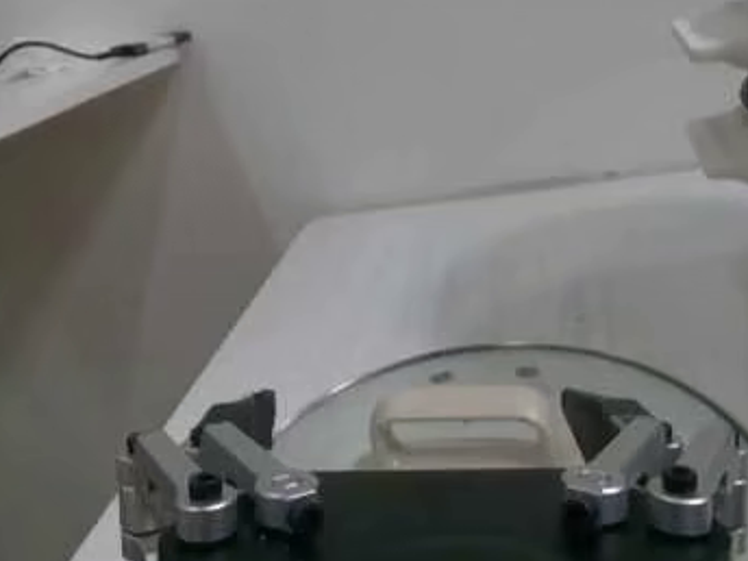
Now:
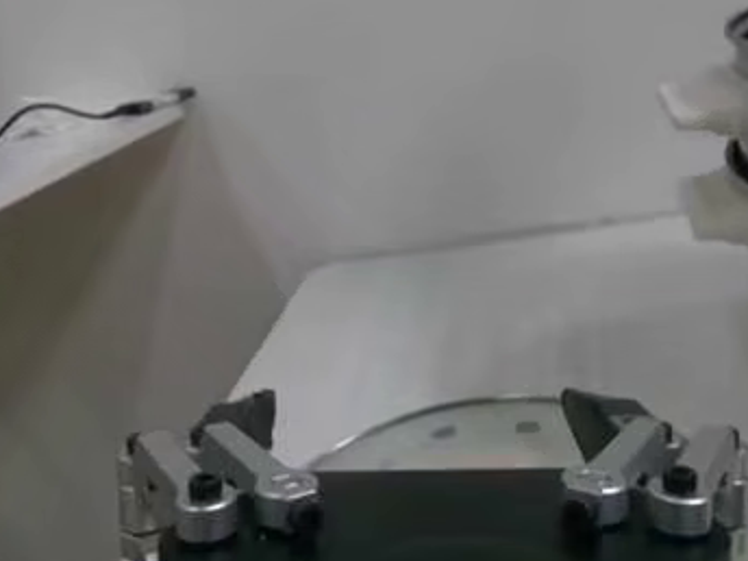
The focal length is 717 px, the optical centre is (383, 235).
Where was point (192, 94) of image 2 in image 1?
[188, 38]
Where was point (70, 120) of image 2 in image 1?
[62, 61]
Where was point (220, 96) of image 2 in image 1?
[215, 41]
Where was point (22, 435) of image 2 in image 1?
[16, 385]
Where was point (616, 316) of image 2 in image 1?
[619, 267]
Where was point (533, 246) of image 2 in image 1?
[535, 199]
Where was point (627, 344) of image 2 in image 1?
[630, 294]
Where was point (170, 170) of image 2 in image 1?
[166, 117]
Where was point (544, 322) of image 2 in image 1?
[546, 273]
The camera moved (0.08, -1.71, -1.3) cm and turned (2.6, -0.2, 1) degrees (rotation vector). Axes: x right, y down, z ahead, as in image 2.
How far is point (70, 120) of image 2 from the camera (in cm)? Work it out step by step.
Same point in image 1: (62, 61)
Lens distortion: small
With the camera's turn undone = (62, 61) rotated by (-2.6, 0.2, -1) degrees = (65, 101)
Parallax in y = 101 − 120 = -19 px
Pixels from centre = 101 − 235 = -134 px
Depth = (focal length × move down − pixels from centre × move ahead) ÷ parallax = (717 × (-1.71) − (-134) × (-1.3)) ÷ (-19) = (-1226.07 − 174.2) ÷ (-19) = -1400.27 ÷ (-19) = 73.7 cm
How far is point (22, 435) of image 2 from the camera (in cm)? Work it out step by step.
Same point in image 1: (16, 385)
Lens distortion: small
With the camera's turn undone = (16, 385) rotated by (-2.6, 0.2, -1) degrees = (18, 425)
Parallax in y = 425 − 435 = -10 px
Pixels from centre = 425 − 235 = 190 px
Depth = (focal length × move down − pixels from centre × move ahead) ÷ parallax = (717 × (-1.71) − 190 × (-1.3)) ÷ (-10) = (-1226.07 − (-247)) ÷ (-10) = -979.07 ÷ (-10) = 97.9 cm
